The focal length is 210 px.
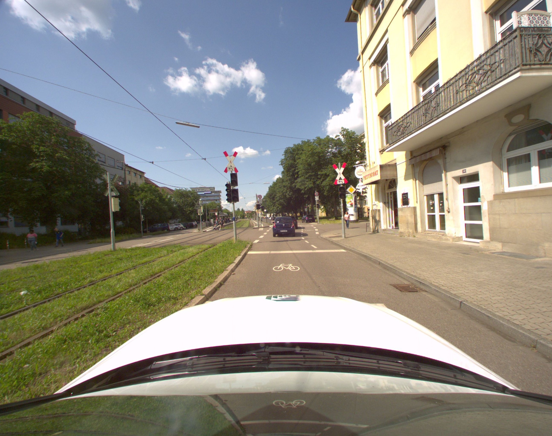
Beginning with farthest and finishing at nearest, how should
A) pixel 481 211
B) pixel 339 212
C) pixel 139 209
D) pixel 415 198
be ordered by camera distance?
pixel 339 212, pixel 139 209, pixel 415 198, pixel 481 211

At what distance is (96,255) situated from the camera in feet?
33.3

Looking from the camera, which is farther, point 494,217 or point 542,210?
point 494,217

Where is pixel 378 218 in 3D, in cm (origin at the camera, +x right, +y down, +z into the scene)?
(631, 8, 1318)

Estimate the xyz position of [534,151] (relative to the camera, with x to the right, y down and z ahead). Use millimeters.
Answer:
(8032, -2045, 6523)

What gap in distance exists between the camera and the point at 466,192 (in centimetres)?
790

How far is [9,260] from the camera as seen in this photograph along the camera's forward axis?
39.0ft

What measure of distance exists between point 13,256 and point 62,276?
46.9ft

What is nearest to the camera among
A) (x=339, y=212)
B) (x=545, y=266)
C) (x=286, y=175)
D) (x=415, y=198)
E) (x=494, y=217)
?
(x=545, y=266)

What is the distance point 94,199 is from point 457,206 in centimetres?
3436

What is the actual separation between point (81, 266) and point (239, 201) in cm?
708

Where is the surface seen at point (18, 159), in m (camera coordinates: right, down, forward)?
(-24.19, -5.18, 19.10)

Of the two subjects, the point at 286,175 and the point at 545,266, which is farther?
the point at 286,175

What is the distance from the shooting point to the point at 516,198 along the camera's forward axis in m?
5.70

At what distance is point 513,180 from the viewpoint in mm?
6332

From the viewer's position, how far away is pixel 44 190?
21.2 m

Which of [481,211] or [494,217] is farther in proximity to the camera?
[481,211]

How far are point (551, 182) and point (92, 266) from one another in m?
14.5

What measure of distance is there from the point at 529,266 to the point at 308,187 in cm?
2754

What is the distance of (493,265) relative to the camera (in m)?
4.81

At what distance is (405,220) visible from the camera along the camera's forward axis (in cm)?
1055

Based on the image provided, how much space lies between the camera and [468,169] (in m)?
7.16

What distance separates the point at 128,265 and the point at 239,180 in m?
6.58
